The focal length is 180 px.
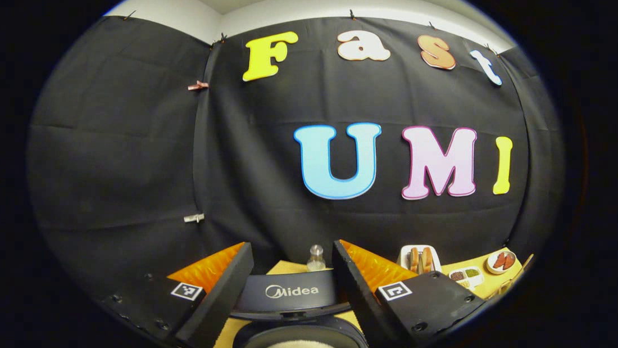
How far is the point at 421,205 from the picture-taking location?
0.587 metres

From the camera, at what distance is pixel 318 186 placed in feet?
2.234

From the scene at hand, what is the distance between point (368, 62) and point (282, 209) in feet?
2.629

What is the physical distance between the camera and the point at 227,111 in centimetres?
75.9

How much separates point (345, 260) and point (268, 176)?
64.5 cm

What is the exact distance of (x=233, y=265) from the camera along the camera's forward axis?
102 mm

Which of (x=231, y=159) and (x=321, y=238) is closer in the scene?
(x=321, y=238)

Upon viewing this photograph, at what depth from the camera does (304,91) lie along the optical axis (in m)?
0.698

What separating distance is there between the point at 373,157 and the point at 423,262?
452mm

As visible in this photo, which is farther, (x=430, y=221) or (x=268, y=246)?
(x=268, y=246)

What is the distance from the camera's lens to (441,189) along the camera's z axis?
1.821ft

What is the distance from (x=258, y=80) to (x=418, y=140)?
2.542 feet

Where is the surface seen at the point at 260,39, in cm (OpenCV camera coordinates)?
(-26.1, -89.5, 73.3)

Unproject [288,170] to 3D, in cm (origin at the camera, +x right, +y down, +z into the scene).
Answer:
(-8.2, -1.5, 71.5)

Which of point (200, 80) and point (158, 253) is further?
point (200, 80)

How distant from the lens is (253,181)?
73.0 cm

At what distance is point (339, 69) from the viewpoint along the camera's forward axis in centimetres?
65.1
